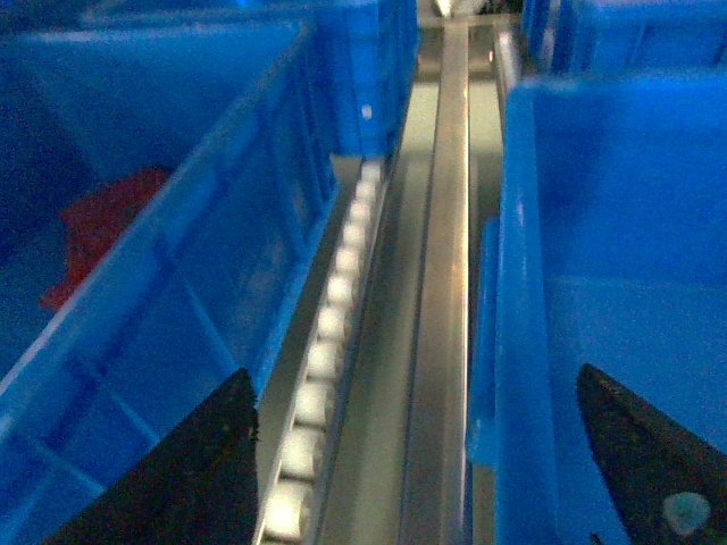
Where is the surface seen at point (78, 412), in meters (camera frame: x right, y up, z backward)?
(-0.110, -0.049, -0.169)

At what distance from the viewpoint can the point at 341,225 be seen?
1.666ft

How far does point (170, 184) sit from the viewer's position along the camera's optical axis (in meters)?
0.221

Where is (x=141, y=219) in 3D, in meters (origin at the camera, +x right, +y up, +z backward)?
(-0.102, 0.027, -0.200)

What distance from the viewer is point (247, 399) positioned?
89mm

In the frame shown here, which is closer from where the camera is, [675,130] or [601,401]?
[601,401]

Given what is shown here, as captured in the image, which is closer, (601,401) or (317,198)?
(601,401)

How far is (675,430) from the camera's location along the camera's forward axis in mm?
75

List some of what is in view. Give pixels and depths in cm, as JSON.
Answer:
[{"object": "roller track", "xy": [329, 375], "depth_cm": 34.4}]

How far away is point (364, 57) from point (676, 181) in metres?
0.297

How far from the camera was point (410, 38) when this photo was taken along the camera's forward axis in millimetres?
621

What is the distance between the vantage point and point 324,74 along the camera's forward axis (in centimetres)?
44.8

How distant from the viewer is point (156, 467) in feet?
0.218

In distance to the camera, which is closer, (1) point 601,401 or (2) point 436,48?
(1) point 601,401

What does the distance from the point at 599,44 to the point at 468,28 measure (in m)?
0.494

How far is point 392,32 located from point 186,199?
0.349m

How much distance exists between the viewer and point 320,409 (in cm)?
32.4

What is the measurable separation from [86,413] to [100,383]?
12mm
